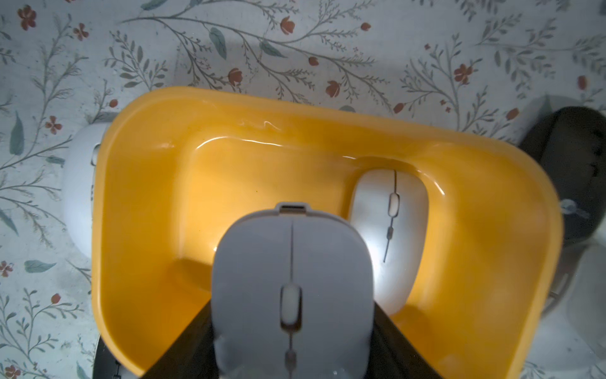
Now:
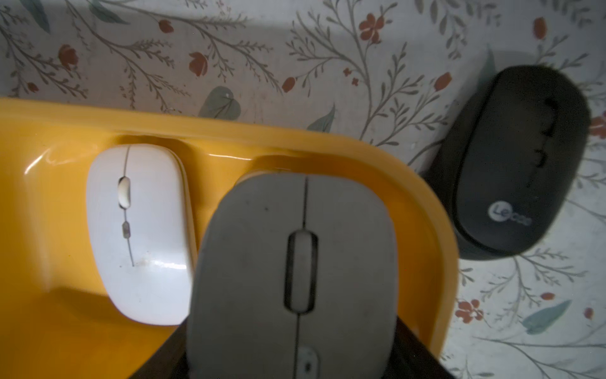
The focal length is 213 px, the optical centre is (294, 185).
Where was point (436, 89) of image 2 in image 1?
[508, 119]
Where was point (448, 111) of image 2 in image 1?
[516, 135]
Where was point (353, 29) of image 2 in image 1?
[450, 73]
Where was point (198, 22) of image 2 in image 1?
[337, 60]
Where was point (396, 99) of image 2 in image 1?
[477, 124]
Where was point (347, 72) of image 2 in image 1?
[442, 102]
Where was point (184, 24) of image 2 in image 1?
[327, 61]
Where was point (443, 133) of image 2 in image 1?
hidden
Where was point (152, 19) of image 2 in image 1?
[304, 56]
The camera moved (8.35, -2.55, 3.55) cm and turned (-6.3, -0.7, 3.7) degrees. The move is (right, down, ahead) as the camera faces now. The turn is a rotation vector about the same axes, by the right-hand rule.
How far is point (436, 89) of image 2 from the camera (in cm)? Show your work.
In image 1: (508, 119)
Lens distortion: small, but non-square pixels can throw off triangulation
Estimated depth ≈ 12.2 cm
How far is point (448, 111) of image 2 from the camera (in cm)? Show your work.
In image 1: (516, 135)
Lens distortion: small
With the camera's turn undone = (516, 135) rotated by (6.3, 0.7, -3.7) degrees = (525, 93)
Shift in x = 525 - 448 = 77 px
Pixels from centre = 525 - 294 = 231 px
Depth = (focal length · move right - pixels from centre · move ahead) / shift = (213 · 8.35 - 231 · 3.55) / 77 = (1778.55 - 820.05) / 77 = 958.5 / 77 = 12.4 cm
